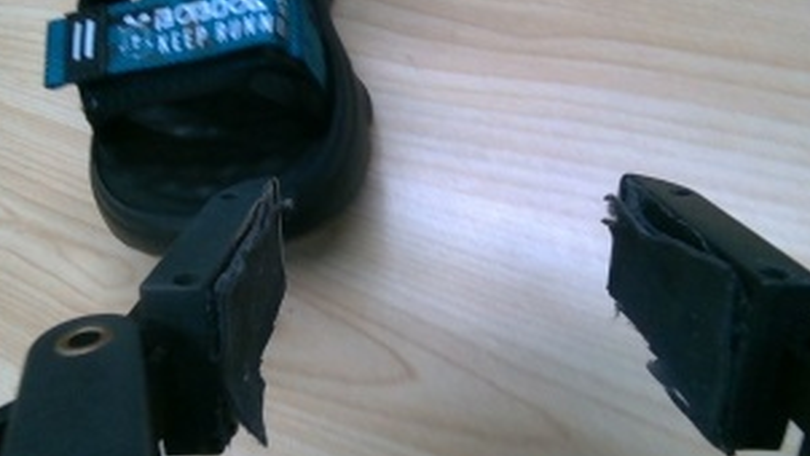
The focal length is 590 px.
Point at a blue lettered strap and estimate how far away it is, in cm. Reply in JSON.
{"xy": [189, 25], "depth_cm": 14.3}
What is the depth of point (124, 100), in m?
0.151
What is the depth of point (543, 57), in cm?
20.2
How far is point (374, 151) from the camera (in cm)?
19.1
